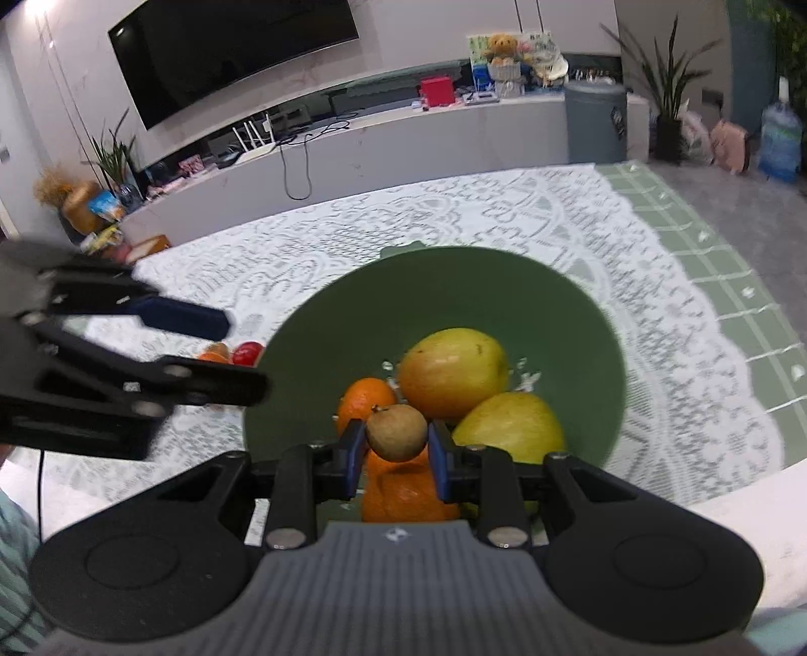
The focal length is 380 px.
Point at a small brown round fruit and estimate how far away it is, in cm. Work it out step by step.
Position in the image: (397, 433)
Opposite edges: (394, 405), (399, 462)
Apparent size = √((399 − 394)² + (462 − 405)²) = 57 px
True size ≈ 2.2 cm
Depth = focal length × true size ÷ apparent size = 380 × 2.2 ÷ 57 = 14.7 cm
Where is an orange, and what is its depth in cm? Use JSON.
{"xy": [404, 495], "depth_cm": 15.7}
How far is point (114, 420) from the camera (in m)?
0.08
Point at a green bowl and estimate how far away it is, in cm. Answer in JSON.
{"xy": [505, 288], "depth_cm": 23.6}
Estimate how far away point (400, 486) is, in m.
0.16
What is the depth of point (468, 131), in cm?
134.6
